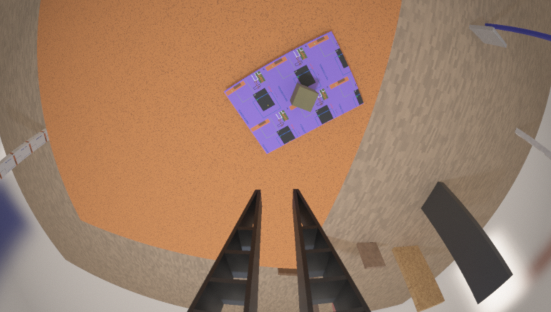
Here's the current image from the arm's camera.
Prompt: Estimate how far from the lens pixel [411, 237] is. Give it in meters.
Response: Pixel [411, 237] sits about 2.118 meters away.

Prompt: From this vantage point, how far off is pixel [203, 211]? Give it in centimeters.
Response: The camera is 51.2 centimeters from pixel [203, 211].

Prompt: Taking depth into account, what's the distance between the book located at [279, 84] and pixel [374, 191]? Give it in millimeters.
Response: Somewhere around 1641 millimeters.

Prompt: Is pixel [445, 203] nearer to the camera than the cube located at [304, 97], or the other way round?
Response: Pretty sure it's the cube located at [304, 97].

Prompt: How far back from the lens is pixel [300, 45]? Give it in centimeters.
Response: Somewhere near 32.7 centimeters.

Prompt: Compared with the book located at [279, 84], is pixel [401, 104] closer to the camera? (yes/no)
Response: No.

